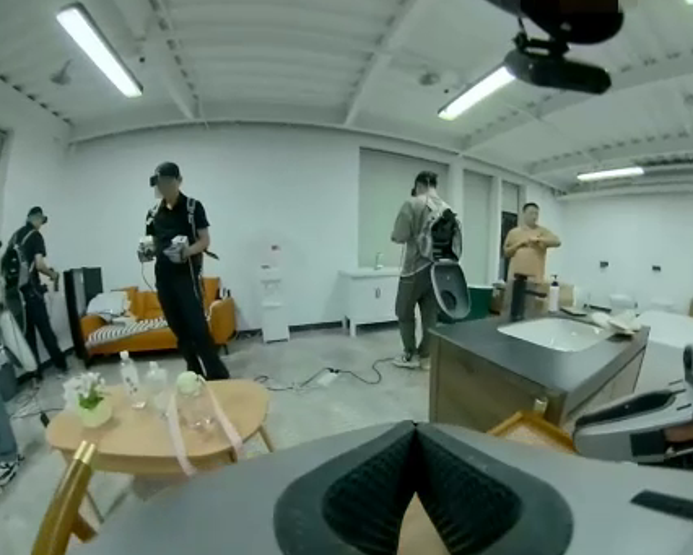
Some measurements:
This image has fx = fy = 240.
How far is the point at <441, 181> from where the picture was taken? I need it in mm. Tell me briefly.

In camera coordinates, the point at <441, 181> has a depth of 3609 millimeters.

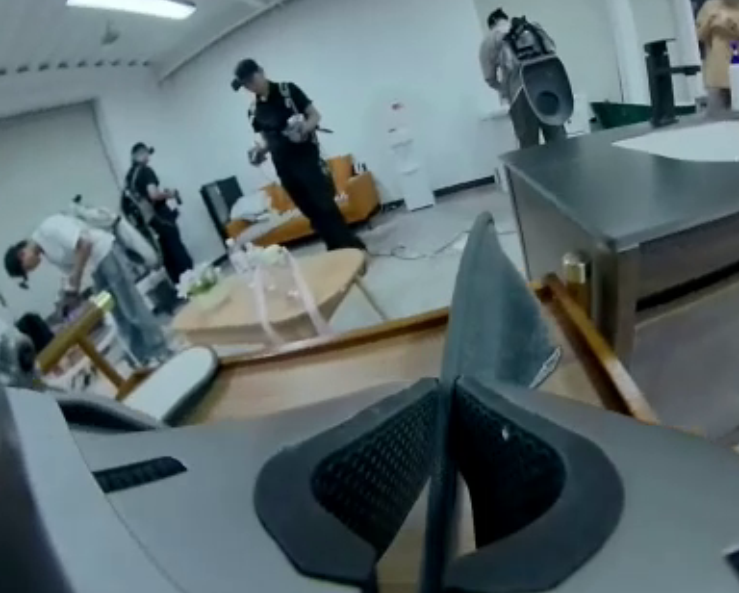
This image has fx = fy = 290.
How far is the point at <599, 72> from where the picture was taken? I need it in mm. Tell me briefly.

In camera coordinates, the point at <599, 72> has a depth of 1853 millimeters.

